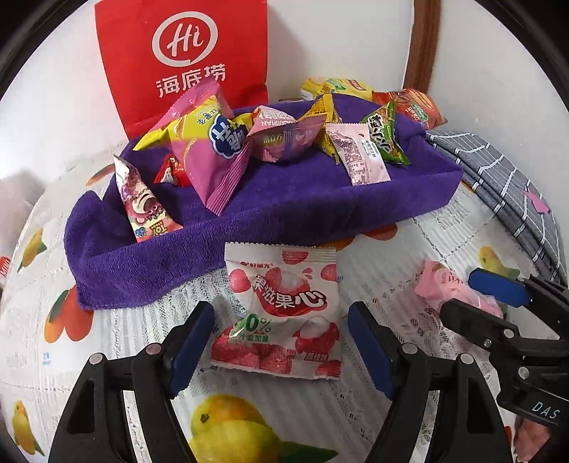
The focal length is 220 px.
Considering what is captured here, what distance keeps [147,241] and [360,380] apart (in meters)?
0.139

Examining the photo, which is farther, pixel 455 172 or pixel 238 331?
pixel 455 172

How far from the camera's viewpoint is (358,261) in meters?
0.140

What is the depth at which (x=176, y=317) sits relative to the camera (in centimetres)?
11.8

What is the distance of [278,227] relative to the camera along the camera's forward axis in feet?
0.408

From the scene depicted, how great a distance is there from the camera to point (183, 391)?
0.091 meters

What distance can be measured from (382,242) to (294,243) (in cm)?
6.8

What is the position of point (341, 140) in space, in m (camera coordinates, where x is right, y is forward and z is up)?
(0.055, 0.176, 0.098)

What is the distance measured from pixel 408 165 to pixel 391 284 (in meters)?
0.151

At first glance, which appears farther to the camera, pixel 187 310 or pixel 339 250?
pixel 339 250

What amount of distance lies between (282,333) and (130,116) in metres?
0.330

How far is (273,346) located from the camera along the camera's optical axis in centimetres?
9.5

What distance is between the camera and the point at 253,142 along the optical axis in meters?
0.164

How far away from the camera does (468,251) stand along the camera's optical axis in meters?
0.144

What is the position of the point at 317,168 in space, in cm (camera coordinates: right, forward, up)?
(3.6, 20.1, 7.7)

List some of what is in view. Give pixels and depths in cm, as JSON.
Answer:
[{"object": "pale pink bar", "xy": [359, 156], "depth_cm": 17.3}, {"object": "Toy Story pouch", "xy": [142, 199], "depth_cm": 13.9}, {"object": "white-and-red lychee packet", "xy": [284, 313], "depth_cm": 10.1}, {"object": "green packet", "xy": [383, 138], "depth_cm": 19.0}, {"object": "pink-and-yellow bag", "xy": [209, 150], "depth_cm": 13.9}, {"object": "purple towel", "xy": [319, 214], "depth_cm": 12.7}]

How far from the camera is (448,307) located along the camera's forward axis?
9.5 centimetres

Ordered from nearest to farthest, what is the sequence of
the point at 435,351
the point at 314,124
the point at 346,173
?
1. the point at 435,351
2. the point at 314,124
3. the point at 346,173
